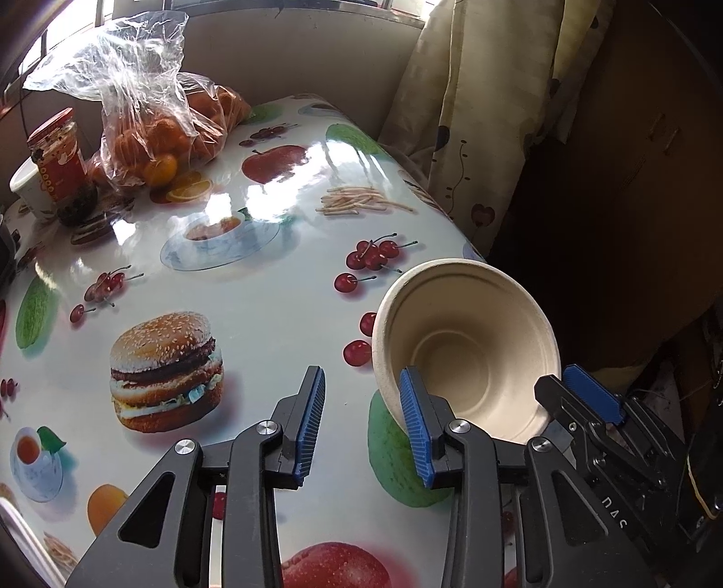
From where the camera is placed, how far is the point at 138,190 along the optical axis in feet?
0.746

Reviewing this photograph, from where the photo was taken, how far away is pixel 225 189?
250 mm

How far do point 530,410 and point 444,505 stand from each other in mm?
85

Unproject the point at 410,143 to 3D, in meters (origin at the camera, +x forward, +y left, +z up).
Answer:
(0.543, -0.113, 0.360)

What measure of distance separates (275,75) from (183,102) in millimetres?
262

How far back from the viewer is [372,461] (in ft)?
0.506

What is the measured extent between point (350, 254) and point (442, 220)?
0.111m

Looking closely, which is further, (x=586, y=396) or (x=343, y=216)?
(x=343, y=216)

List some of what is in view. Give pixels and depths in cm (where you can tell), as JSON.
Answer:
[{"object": "white cup", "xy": [26, 190]}, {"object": "table", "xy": [270, 312], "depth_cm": 19.3}, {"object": "paper bowl", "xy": [466, 353], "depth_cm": 19.8}, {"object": "cream curtain", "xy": [475, 113], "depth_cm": 31.6}, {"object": "red-lidded jar", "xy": [58, 154]}]

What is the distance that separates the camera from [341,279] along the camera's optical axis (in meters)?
0.218

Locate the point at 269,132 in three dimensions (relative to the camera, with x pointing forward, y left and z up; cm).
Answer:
(32.1, 12.6, 24.0)

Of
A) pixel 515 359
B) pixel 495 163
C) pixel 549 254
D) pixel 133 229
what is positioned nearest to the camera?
pixel 515 359

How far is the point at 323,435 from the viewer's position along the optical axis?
157 mm

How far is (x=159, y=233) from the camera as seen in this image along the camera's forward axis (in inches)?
8.10

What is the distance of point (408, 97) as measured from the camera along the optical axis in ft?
1.526

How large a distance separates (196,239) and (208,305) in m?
0.071

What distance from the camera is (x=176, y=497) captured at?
4.5cm
